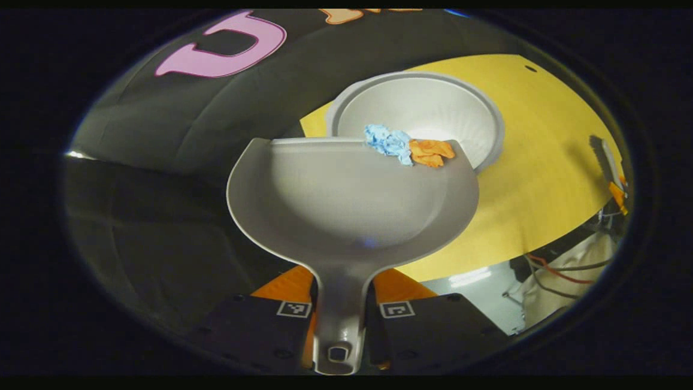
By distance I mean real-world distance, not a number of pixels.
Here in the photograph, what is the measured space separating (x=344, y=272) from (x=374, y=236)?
4.8cm

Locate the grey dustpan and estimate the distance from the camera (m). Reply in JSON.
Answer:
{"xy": [346, 199], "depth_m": 0.158}

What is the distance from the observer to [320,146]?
0.585 ft

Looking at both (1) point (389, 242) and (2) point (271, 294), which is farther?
(1) point (389, 242)

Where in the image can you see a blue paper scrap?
(386,141)

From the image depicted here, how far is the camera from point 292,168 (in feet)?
0.557

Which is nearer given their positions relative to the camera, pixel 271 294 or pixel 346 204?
pixel 271 294

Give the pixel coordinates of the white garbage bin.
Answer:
[423, 111]

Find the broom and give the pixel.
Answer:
(605, 159)

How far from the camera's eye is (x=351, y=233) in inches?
5.75

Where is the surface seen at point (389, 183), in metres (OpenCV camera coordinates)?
(0.038, -0.011, 0.163)

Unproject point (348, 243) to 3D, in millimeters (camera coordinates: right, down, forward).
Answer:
(2, 42, 141)

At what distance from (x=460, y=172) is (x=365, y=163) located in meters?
0.089

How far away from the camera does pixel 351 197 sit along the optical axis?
0.520 feet

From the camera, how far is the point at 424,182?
0.160 meters

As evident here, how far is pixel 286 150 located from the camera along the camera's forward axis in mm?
178

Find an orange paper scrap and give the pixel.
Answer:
(432,151)

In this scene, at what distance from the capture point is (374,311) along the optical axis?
7.1 cm

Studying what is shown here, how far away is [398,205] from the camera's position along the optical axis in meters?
0.155

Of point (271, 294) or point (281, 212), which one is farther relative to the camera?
point (281, 212)

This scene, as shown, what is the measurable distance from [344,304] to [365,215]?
0.081 metres
